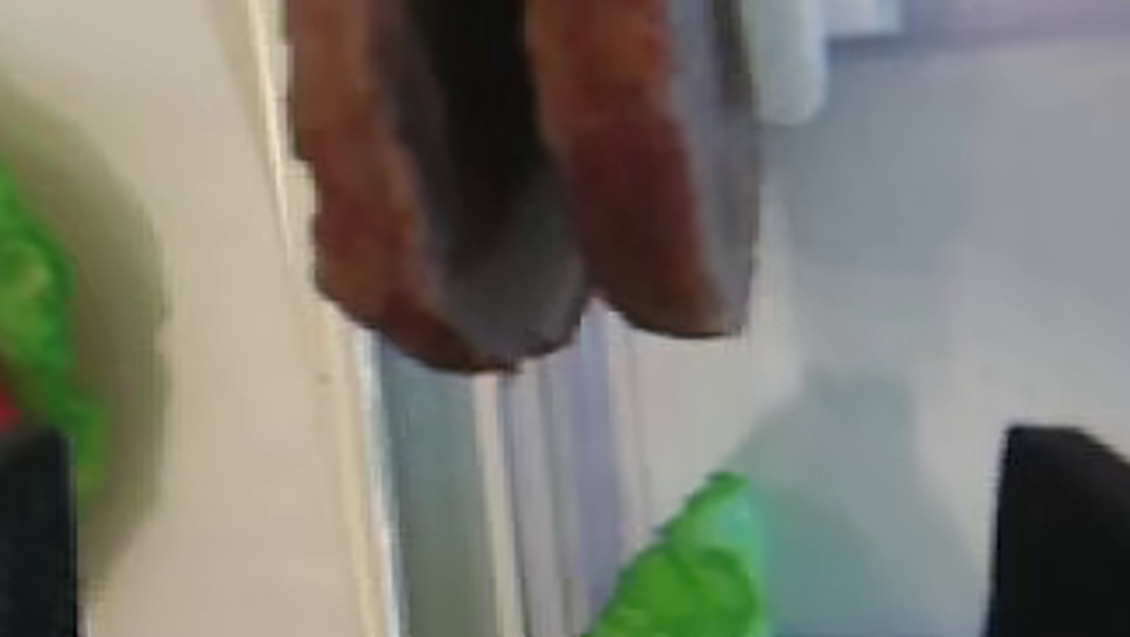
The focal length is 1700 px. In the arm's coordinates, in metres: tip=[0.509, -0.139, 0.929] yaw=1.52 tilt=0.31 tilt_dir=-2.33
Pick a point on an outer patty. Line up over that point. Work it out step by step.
Outer patty: at (442, 239)
Where the gripper would land: (664, 323)
Error right in the picture ≈ -0.023 m
Error up in the picture ≈ 0.009 m
Picture right, in the arm's axes = (cos(yaw), sin(yaw)) = (cos(1.52), sin(1.52)) = (0.051, 0.999)
Picture up, in the arm's axes = (-sin(yaw), cos(yaw)) = (-0.999, 0.051)
Move = error right × picture right + error up × picture up = -0.023 × (0.051, 0.999) + 0.009 × (-0.999, 0.051) = (-0.010, -0.023) m
New position = tip + move = (0.509, -0.139) + (-0.010, -0.023) = (0.499, -0.162) m
Distance to move = √((-0.010)² + (-0.023)²) = 0.025 m
Lined up before the move (within 0.02 m)? 0.025 ≥ 0.02, so no
